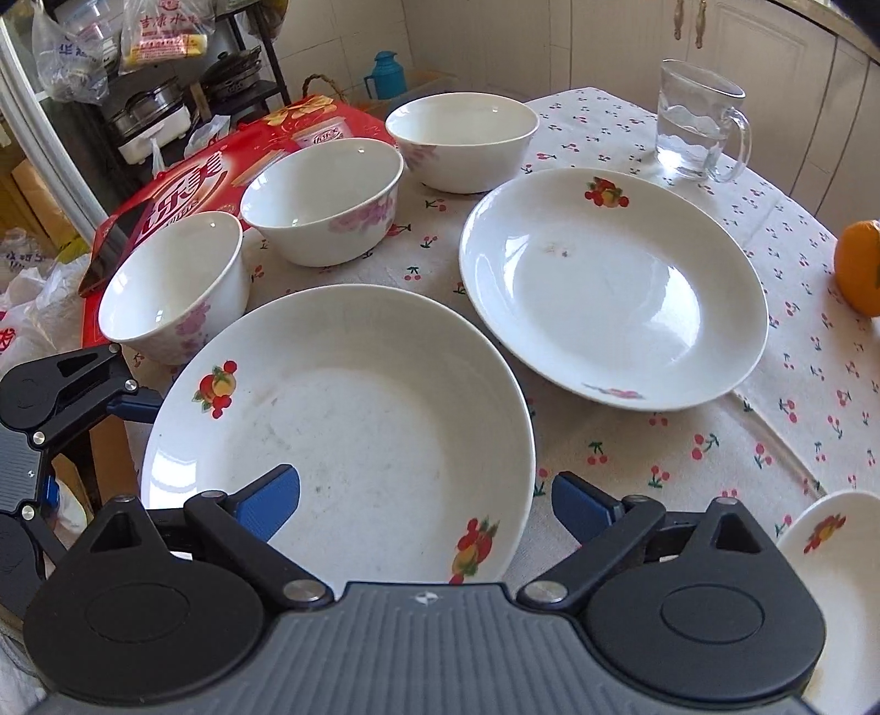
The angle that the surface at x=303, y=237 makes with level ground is 76°.
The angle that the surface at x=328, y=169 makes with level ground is 53°.
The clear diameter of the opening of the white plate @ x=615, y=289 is 17.1 centimeters.
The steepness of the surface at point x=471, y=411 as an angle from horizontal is 43°.
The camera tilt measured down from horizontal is 57°.
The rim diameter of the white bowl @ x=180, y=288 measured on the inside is 10.5 centimeters.
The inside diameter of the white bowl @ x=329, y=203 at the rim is 10.2 centimeters.
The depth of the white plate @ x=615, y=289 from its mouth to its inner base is 3.1 centimeters.
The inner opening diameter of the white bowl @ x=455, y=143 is 10.1 centimeters.
